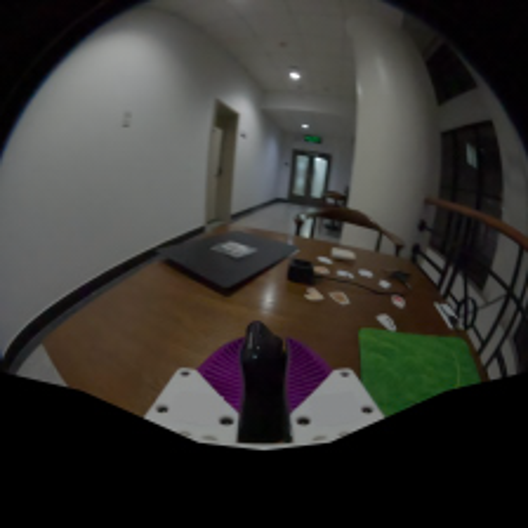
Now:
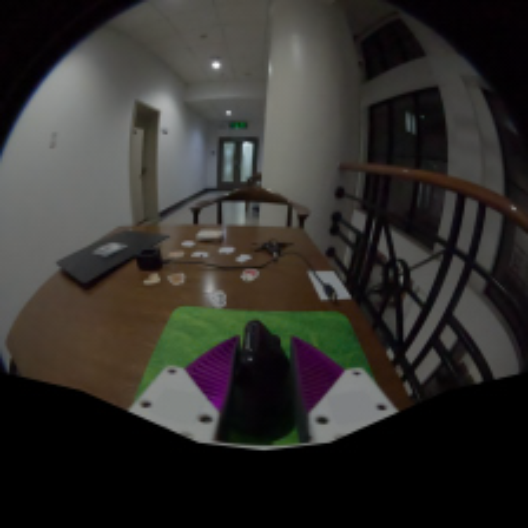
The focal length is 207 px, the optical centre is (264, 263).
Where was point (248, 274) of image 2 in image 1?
[396, 300]
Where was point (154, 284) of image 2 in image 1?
[319, 300]
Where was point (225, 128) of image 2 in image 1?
[299, 140]
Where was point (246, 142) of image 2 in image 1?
[319, 158]
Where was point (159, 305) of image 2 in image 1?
[339, 324]
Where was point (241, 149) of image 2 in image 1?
[314, 164]
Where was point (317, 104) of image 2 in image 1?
[406, 134]
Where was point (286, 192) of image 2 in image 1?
[377, 219]
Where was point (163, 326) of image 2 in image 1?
[357, 347]
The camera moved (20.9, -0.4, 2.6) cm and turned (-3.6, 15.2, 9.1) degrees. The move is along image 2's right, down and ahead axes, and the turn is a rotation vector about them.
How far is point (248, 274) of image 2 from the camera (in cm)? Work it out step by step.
Same point in image 1: (396, 300)
Lens distortion: too large to triangulate
Estimated depth ≈ 39.7 cm
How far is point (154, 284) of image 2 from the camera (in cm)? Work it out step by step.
Same point in image 1: (319, 300)
Lens distortion: too large to triangulate
Estimated depth ≈ 33.8 cm
